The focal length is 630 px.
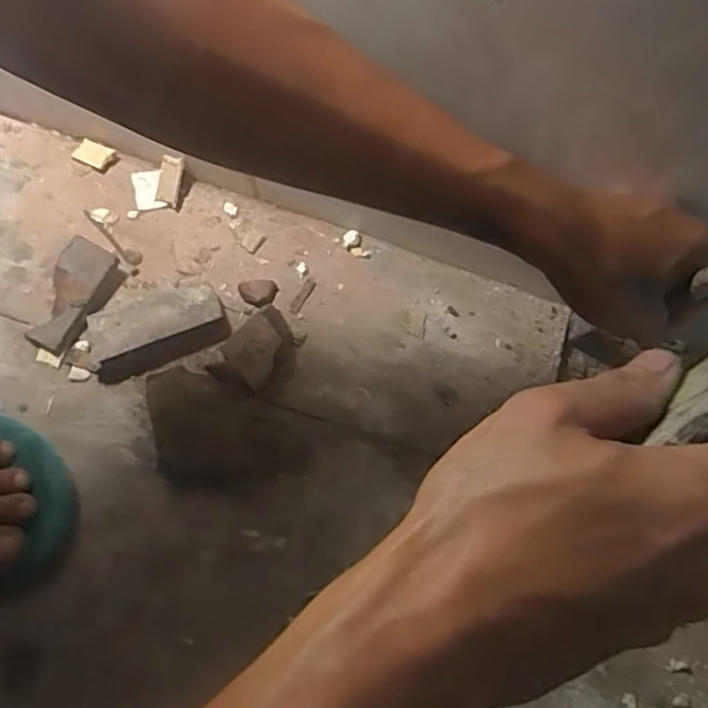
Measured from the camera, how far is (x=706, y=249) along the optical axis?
31.3 centimetres

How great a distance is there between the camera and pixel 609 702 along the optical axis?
366 mm

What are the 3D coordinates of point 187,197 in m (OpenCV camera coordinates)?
(-0.130, -0.122, 0.488)

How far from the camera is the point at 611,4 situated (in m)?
0.261

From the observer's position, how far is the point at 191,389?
16.29 inches

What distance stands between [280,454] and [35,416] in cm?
16.7

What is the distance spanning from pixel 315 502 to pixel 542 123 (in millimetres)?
259

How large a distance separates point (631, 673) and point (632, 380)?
10.09 inches

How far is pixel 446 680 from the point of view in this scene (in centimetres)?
16.0

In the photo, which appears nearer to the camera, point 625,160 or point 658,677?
point 625,160

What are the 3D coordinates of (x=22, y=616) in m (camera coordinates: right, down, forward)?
(-0.199, 0.157, 0.376)

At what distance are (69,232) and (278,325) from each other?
0.610 ft

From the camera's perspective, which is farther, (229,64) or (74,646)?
(74,646)

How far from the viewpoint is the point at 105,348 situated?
419 mm

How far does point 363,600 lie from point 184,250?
1.182ft

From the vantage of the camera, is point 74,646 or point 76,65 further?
point 74,646

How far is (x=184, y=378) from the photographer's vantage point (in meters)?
0.420

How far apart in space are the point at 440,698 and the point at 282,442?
26.7 centimetres

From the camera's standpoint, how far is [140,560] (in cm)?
39.0

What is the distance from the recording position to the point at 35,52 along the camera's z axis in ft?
0.757

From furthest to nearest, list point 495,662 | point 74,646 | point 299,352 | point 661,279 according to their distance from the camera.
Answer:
point 299,352 → point 74,646 → point 661,279 → point 495,662

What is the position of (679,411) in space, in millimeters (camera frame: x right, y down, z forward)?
(105, 19, 201)

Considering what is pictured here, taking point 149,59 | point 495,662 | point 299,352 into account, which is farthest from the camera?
point 299,352
